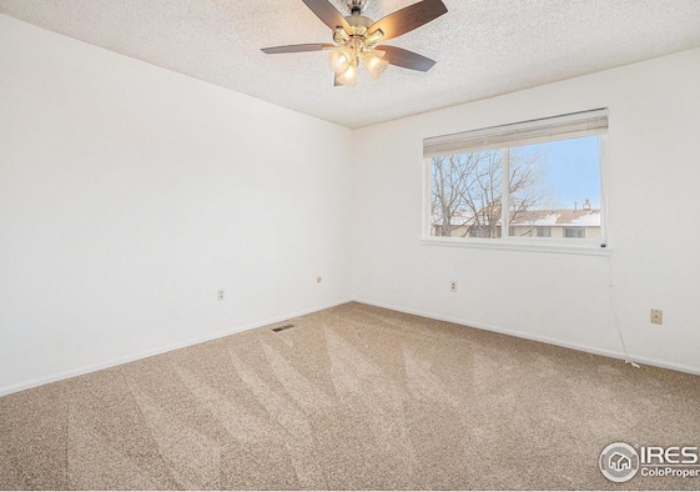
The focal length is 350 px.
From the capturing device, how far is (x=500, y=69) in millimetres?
2764

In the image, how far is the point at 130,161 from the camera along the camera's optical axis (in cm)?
269

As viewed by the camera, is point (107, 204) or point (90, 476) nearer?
point (90, 476)

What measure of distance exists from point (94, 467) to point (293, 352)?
4.96 feet

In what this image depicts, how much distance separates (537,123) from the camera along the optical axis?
3.15 m

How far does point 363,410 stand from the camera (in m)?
2.03

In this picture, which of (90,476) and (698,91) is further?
(698,91)

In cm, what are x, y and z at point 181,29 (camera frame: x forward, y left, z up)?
(224, 110, 141)

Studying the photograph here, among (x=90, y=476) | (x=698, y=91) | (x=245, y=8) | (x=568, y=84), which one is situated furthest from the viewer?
(x=568, y=84)

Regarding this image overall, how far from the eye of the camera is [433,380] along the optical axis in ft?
7.95

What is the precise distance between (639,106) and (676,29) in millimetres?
582

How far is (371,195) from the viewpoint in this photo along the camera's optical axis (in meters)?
4.52

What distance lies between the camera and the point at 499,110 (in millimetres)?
3360

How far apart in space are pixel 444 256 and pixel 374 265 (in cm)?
99

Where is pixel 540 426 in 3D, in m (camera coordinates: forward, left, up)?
(1.86, -1.01, -0.96)

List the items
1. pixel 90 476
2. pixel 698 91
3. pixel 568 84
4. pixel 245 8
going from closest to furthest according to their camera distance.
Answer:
pixel 90 476 → pixel 245 8 → pixel 698 91 → pixel 568 84

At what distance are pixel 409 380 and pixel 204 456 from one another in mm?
1345

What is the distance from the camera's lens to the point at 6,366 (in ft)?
7.30

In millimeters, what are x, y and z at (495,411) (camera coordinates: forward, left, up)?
(2018, -843, -952)

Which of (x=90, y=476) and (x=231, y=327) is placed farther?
(x=231, y=327)

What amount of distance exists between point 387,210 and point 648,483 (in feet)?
10.9

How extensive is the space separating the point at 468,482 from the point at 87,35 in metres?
3.42

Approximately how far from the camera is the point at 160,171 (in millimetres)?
2859
